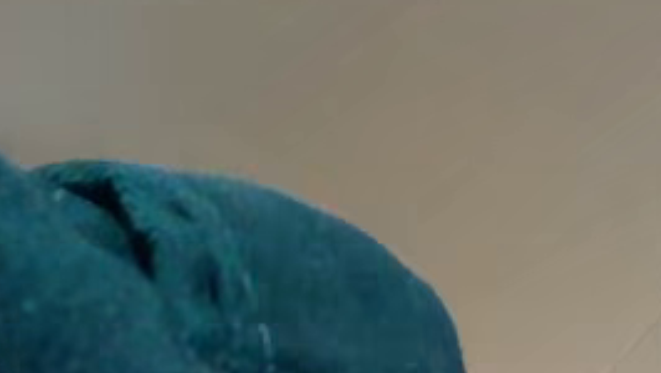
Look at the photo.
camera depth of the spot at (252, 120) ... 61 cm
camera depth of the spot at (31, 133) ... 68 cm
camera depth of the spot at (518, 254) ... 60 cm
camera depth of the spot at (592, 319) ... 62 cm
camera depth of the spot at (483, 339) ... 66 cm
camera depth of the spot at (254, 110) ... 60 cm
